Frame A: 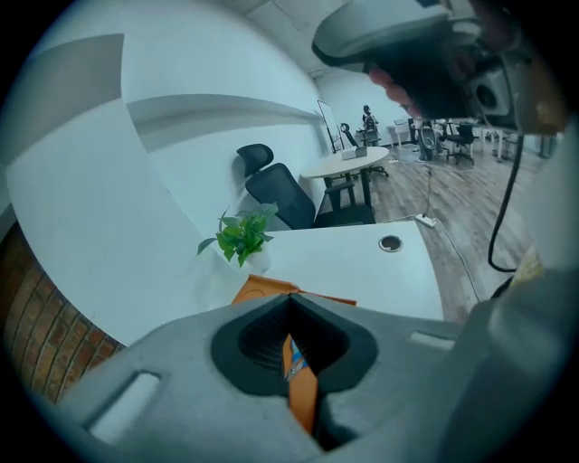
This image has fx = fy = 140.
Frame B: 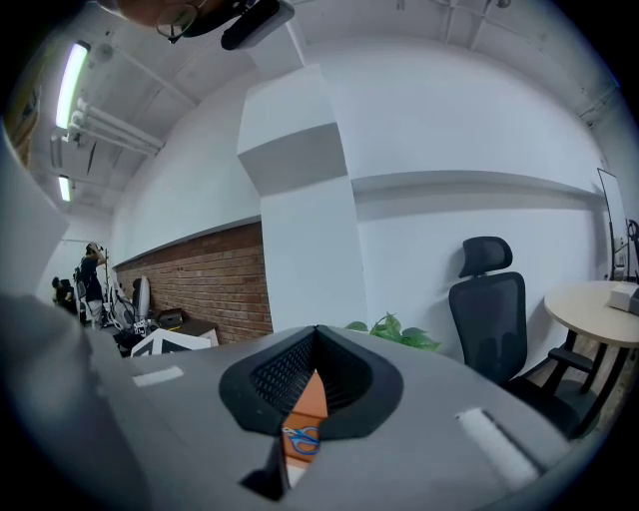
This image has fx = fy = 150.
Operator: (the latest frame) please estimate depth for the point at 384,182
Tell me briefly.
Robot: Maybe 0.621 meters.
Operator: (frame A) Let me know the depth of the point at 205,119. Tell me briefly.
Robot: About 0.576 meters.
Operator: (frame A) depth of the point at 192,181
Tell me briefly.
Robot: I'd say 0.543 meters.
